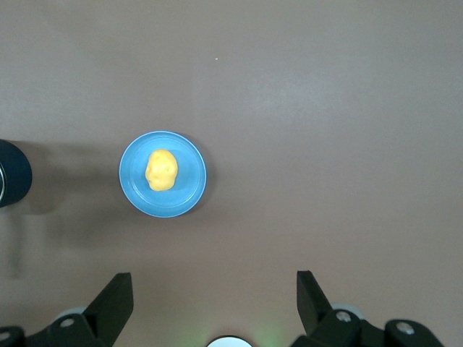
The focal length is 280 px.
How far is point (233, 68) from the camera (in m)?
0.61
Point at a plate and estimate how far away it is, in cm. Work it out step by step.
Location: (171, 202)
Endpoints: (119, 174), (205, 174)
Size in pixels = 205 - 119 = 86 px
Physical size ≈ 19.6 cm
Depth = focal length * physical size / size in pixels = 280 * 19.6 / 86 = 63.8 cm
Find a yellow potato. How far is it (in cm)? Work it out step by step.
Location: (161, 171)
Endpoints: (156, 190), (167, 150)
Size in pixels = sqrt((167 - 156)^2 + (190 - 150)^2) = 41 px
Physical size ≈ 8.9 cm
Depth = focal length * physical size / size in pixels = 280 * 8.9 / 41 = 60.8 cm
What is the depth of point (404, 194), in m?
0.64
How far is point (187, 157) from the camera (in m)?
0.63
